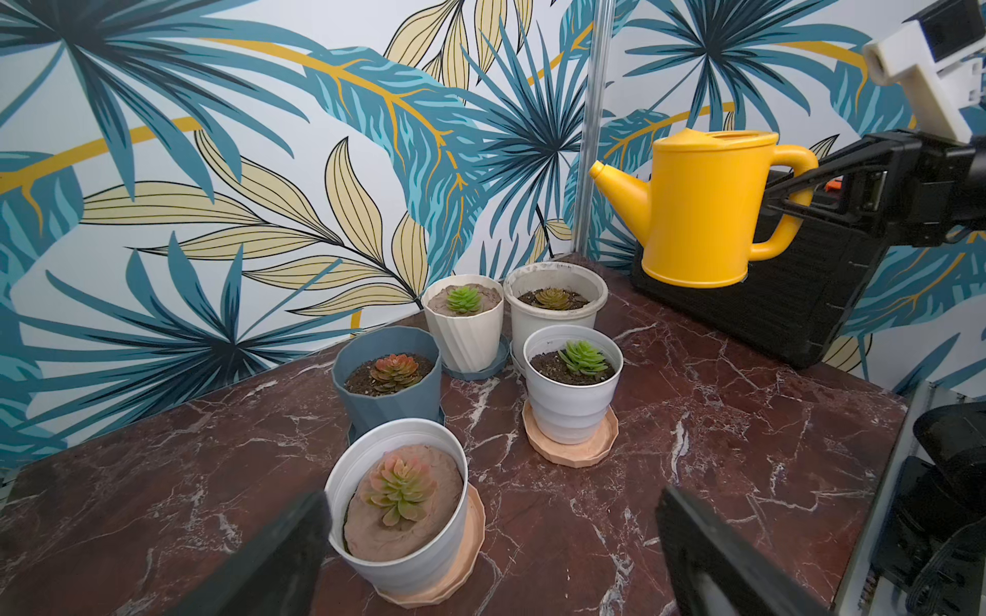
Which of the yellow watering can at [704, 212] and the pink-green succulent at [397, 488] has the smaller distance to the fingertips? Use a full sentence. Between the yellow watering can at [704, 212] and the pink-green succulent at [397, 488], the end effector is closest to the pink-green succulent.
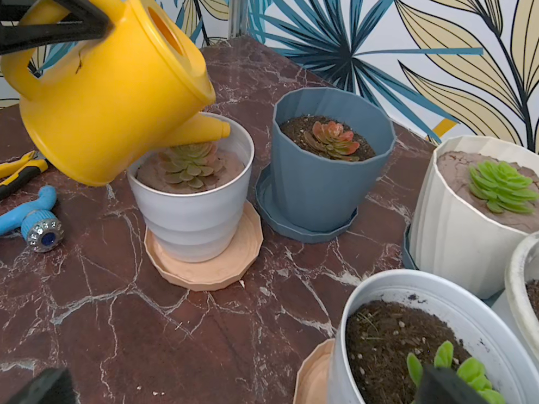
Which of the yellow watering can at [115, 98] and the blue hose nozzle at [22, 220] has the smaller distance to the fingertips? Use a full sentence. Between the yellow watering can at [115, 98] and the blue hose nozzle at [22, 220], the end effector is closest to the yellow watering can.
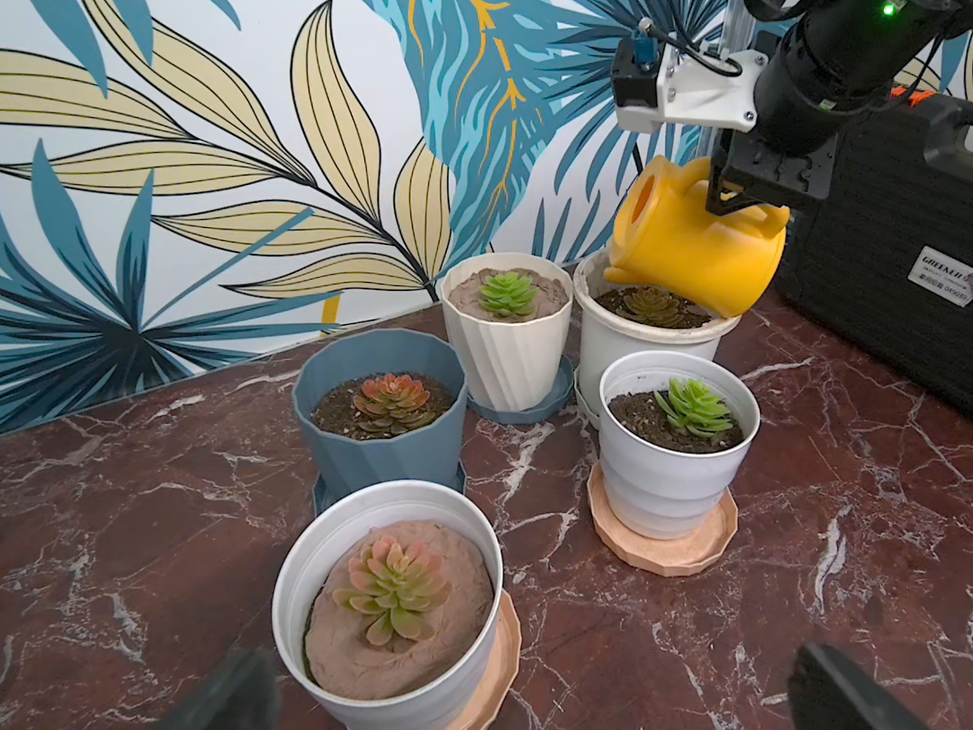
Which of the cream fluted pot at [503, 365] and the smooth white pot at [412, 717] has the smaller distance to the fingertips? Use a full sentence. Between the cream fluted pot at [503, 365] and the smooth white pot at [412, 717], the end effector is closest to the smooth white pot.
